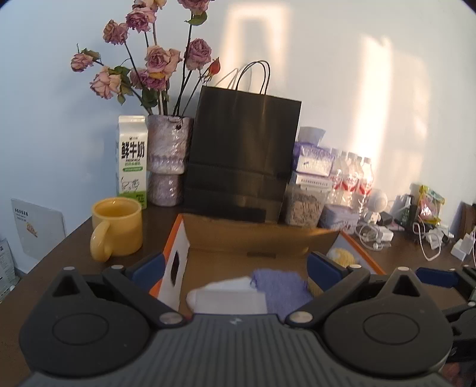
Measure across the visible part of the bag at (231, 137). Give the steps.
Physical size ~ 24.9 cm
Edge pixels: (193, 131), (292, 147)
Apparent size = sqrt((292 - 193)**2 + (147 - 131)**2) = 100 px
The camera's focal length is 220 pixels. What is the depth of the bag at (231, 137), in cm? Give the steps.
Depth = focal length * physical size / apparent size = 220 * 24.9 / 100 = 54.8 cm
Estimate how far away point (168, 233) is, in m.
0.457
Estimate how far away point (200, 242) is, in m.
0.408
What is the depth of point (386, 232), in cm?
57.2
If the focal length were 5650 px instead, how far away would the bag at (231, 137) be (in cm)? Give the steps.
Depth = focal length * physical size / apparent size = 5650 * 24.9 / 100 = 1406.8 cm
